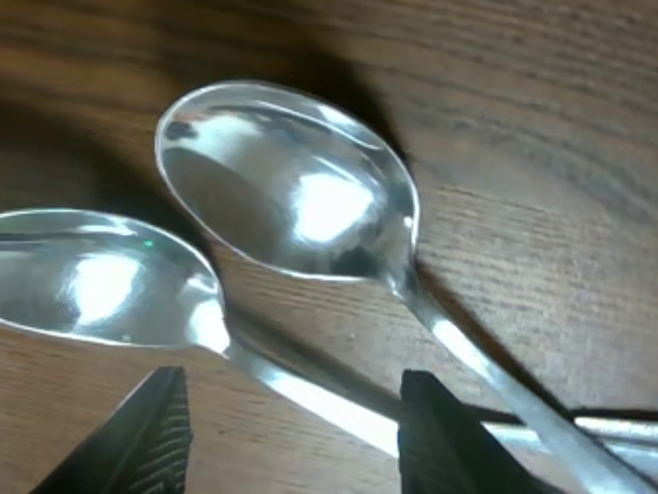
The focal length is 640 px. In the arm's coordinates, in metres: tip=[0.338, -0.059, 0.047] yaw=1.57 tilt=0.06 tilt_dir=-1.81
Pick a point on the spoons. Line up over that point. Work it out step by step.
Spoons: pixel (292, 198)
Where the gripper would land: (300, 229)
Error right in the picture: about -0.002 m
Error up in the picture: about 0.008 m
Picture right, in the arm's axes = (cos(yaw), sin(yaw)) = (cos(1.57), sin(1.57)) = (0.001, 1.000)
Picture up, in the arm's axes = (-sin(yaw), cos(yaw)) = (-1.000, 0.001)
Move = error right * picture right + error up * picture up = -0.002 * (0.001, 1.000) + 0.008 * (-1.000, 0.001) = (-0.008, -0.002) m
Goal = tip + move = (0.338, -0.059) + (-0.008, -0.002) = (0.330, -0.061) m
Length of the move = sqrt((-0.008)^2 + (-0.002)^2) = 0.008 m
Lined up to begin with (within 0.02 m)? 0.008 < 0.02, so yes
